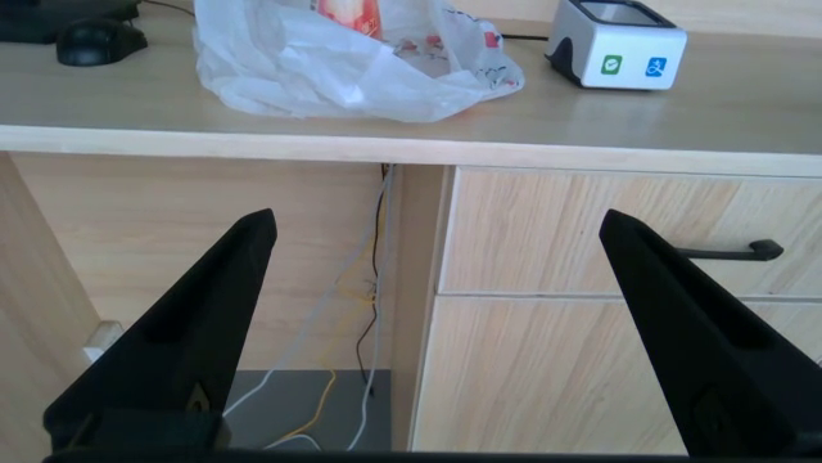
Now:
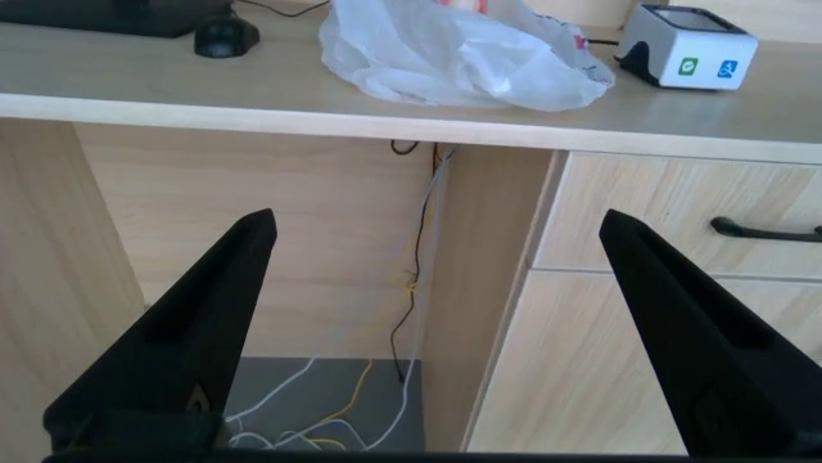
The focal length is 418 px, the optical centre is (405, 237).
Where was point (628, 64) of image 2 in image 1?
[556, 63]
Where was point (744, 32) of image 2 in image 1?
[673, 26]
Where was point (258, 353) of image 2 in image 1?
hidden
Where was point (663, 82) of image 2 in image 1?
[586, 83]
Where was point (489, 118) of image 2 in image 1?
[358, 131]
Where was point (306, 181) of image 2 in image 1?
[250, 191]
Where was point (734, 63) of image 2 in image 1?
[662, 60]
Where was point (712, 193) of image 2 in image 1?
[631, 207]
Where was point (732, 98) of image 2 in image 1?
[666, 99]
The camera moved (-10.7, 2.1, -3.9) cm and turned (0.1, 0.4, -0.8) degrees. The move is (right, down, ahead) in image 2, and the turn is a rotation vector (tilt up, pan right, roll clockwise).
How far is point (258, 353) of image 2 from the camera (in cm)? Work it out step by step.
Match in image 1: hidden, so can't triangulate
Depth by eye ≈ 123.1 cm
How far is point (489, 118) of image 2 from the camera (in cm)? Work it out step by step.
Match in image 1: (358, 131)
Lens distortion: small
With the camera's turn undone = (358, 131) rotated by (-0.1, -0.4, 0.8) degrees = (357, 131)
Shift in x = 357 - 489 = -132 px
Pixels from centre = 357 - 405 = -48 px
Depth = (focal length × move right - pixels from centre × move ahead) / shift = (418 × (-10.7) - (-48) × (-3.9)) / (-132) = (-4472.6 - 187.2) / (-132) = -4659.8 / (-132) = 35.3 cm
